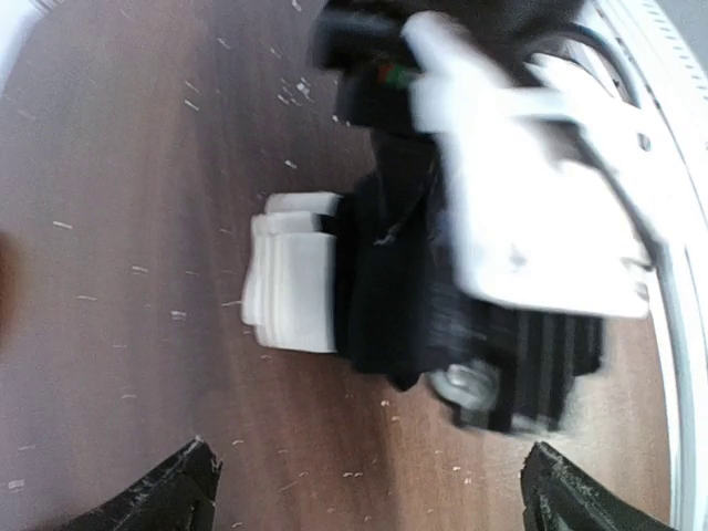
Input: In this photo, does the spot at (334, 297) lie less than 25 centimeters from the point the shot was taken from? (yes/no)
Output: yes
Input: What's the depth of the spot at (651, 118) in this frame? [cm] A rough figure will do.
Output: About 20 centimeters.
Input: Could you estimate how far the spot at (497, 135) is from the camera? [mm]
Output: It's about 58 millimeters away.
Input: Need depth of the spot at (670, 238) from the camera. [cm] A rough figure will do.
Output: Around 18 centimeters.
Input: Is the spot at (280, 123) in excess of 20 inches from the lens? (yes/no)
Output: no
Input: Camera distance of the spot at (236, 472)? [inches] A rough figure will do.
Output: Somewhere near 8 inches.
